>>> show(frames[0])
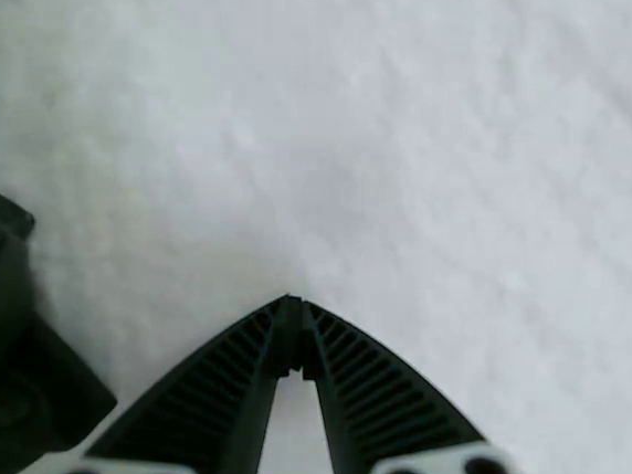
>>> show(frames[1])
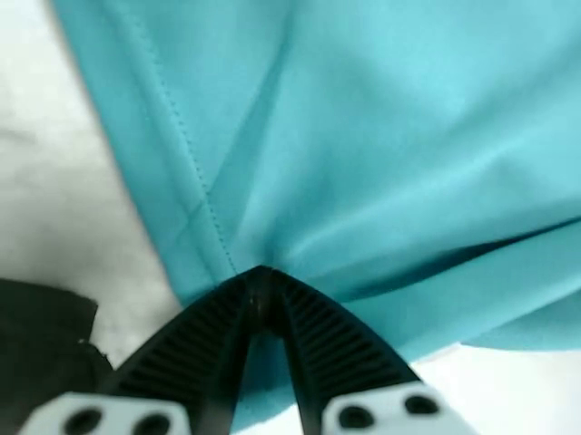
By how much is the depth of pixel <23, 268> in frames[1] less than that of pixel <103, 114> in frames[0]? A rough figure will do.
2 cm
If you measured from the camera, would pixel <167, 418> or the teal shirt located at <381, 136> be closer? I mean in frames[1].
pixel <167, 418>
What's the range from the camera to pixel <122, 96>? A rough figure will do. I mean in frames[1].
9 cm
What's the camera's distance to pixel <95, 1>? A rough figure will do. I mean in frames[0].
13 cm
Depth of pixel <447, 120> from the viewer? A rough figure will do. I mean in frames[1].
11 cm
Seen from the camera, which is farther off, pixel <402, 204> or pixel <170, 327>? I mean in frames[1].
pixel <402, 204>
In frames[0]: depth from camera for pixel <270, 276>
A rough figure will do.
14 cm
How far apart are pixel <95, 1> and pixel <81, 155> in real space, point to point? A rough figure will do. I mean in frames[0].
4 cm
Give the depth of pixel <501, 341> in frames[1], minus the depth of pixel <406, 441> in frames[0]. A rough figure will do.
5 cm
